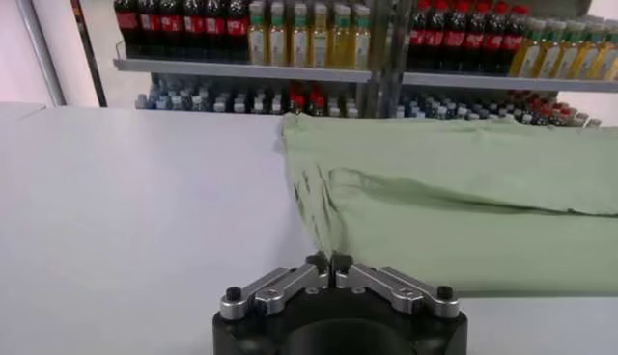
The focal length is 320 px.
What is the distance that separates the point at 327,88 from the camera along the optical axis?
4.387ft

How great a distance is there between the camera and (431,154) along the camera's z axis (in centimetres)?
39.5

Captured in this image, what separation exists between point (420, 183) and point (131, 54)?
3.706 feet

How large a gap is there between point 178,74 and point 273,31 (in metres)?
0.51

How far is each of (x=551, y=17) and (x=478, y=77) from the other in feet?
1.34

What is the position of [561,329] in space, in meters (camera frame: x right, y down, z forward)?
(0.157, 0.091, 0.197)

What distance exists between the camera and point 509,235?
0.27 meters

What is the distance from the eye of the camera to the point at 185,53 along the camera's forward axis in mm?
1083

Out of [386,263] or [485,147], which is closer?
[386,263]

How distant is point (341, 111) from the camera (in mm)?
1265

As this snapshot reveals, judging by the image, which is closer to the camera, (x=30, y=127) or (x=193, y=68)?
(x=30, y=127)

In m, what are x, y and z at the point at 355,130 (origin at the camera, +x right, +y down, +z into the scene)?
(0.065, -0.072, 0.444)

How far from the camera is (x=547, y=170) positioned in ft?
1.24

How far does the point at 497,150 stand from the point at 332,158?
225 mm

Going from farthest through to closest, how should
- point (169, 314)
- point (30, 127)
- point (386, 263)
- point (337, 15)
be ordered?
point (337, 15) > point (30, 127) > point (386, 263) > point (169, 314)

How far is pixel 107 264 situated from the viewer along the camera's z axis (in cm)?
22.0

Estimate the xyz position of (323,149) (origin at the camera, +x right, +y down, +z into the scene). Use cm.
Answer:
(1.8, -4.1, 39.1)

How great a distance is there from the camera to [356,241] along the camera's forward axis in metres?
0.25

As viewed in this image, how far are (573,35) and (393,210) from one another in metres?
1.29

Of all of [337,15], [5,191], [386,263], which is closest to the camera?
[386,263]

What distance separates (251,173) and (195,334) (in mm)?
181

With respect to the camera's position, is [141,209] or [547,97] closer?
[141,209]

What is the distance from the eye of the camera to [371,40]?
1.09m
